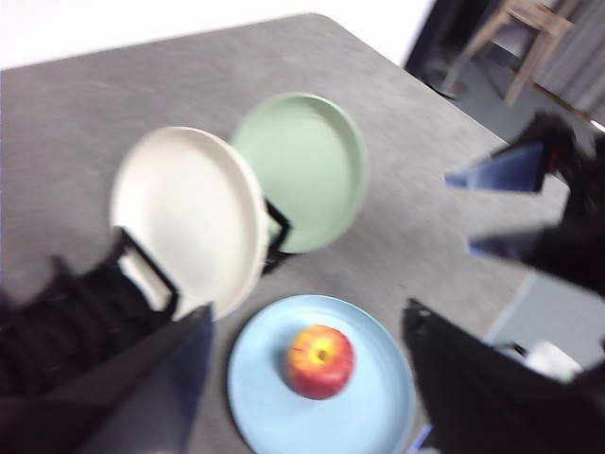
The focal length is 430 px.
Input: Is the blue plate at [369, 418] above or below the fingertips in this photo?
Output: below
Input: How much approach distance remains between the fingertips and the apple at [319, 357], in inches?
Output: 9.6in
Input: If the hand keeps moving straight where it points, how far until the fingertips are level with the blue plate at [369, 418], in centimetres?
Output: 24.7cm
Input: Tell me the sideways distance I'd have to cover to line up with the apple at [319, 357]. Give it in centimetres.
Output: right: 1.0cm
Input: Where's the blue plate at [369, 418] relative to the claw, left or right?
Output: right
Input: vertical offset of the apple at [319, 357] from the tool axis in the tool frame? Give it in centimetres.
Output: down: 20.2cm
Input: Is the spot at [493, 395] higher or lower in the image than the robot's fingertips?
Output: lower
